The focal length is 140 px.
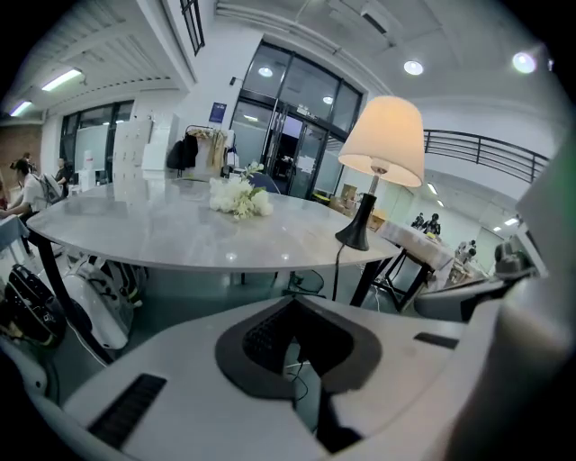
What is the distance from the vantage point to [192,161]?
2.362 meters

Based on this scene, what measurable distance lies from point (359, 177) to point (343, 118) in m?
1.925

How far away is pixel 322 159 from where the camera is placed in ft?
12.198

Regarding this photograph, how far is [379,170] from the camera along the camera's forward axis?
282mm

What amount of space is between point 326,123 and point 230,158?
2.811 m

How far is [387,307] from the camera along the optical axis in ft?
3.634

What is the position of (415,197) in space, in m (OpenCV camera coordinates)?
(4.997, -1.293, 4.269)

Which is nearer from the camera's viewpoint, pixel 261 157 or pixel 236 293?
pixel 236 293

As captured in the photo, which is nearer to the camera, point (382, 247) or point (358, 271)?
point (382, 247)

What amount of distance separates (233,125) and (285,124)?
129.2 centimetres

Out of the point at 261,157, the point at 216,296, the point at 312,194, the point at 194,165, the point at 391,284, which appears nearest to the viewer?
the point at 216,296

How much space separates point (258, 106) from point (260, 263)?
3.975 meters

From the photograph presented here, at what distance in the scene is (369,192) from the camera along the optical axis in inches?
12.00

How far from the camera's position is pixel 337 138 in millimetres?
3563

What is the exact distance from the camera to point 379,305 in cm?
112.1

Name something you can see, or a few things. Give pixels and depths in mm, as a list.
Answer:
- lamp (383,140): 201 mm

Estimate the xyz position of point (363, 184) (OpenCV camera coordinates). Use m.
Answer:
(2.342, -1.481, 3.994)

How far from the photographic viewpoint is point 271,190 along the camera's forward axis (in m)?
1.218
